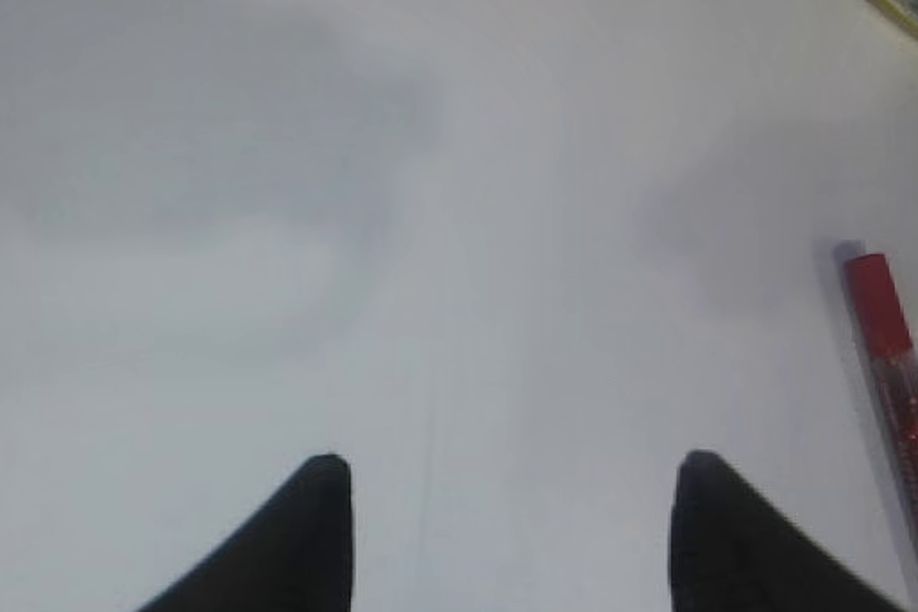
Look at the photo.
The gripper must shift which way to line up with the red glue pen, left or right?
=> right
Forward distance along the tool axis, fingertips to the red glue pen (cm)? Number only.
=> 14.8
